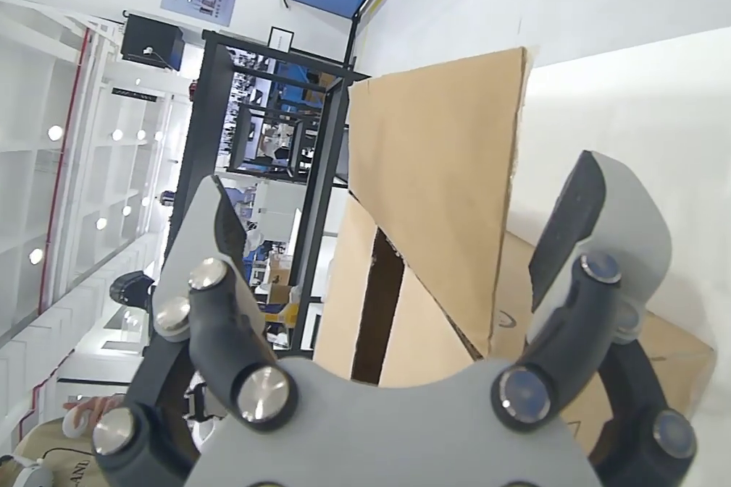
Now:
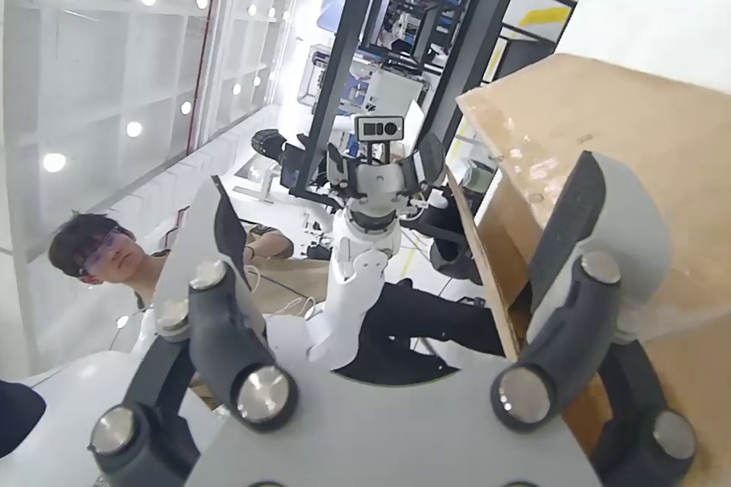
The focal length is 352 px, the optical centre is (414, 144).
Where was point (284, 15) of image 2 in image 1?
[156, 136]
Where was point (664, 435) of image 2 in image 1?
on the gripper
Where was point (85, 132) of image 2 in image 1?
out of view
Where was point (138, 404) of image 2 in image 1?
on the gripper
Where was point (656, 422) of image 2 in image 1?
on the gripper
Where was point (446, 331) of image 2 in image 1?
hidden
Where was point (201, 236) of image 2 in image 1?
on the gripper
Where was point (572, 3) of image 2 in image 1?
hidden
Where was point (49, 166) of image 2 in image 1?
out of view
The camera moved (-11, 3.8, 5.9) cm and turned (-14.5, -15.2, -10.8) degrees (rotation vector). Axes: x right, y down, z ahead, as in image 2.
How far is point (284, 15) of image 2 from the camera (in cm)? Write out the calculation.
Match in image 1: (156, 136)
Lens distortion: small
Corrected for the turn = (156, 136) rotated by (14.5, 15.2, 10.8) degrees = (283, 15)
Disparity in x = 283 - 284 = -1 px, too small to triangulate
Depth ≈ 565.3 cm
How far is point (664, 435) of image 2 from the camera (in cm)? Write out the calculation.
Match in image 1: it moves with the camera, so can't triangulate
Depth ≈ 6.2 cm
